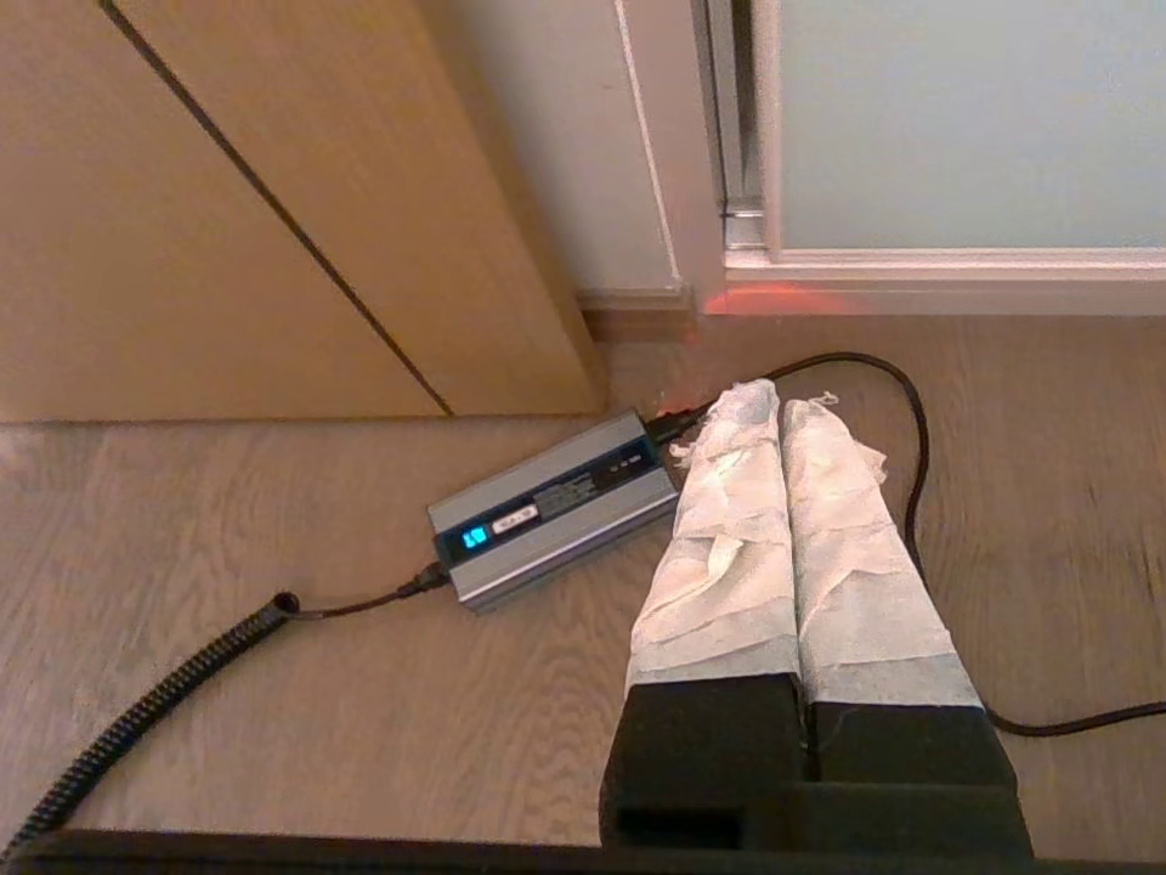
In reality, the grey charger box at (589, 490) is 11.0 cm wide.
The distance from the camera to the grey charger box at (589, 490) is 75.5 cm.
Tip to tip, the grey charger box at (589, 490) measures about 22.5 cm.
